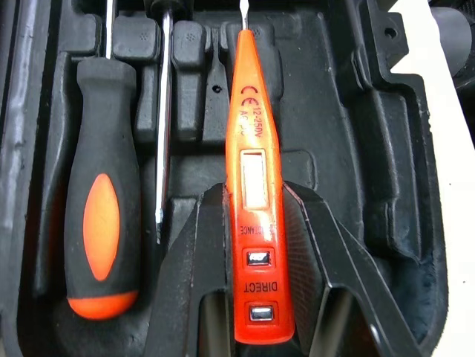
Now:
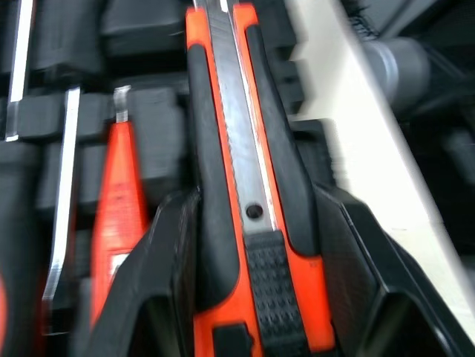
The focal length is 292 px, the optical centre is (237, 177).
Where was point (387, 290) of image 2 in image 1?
on the gripper
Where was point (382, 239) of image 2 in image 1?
on the gripper
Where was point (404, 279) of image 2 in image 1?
on the gripper
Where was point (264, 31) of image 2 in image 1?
out of view
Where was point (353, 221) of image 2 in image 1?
on the gripper
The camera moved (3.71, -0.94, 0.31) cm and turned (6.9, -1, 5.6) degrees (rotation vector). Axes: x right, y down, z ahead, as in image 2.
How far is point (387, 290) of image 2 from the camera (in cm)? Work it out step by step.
Same point in image 1: it moves with the camera, so can't triangulate
Estimated depth: about 5.6 cm
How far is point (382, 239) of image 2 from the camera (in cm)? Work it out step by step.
Same point in image 1: it moves with the camera, so can't triangulate
Estimated depth: about 6.3 cm
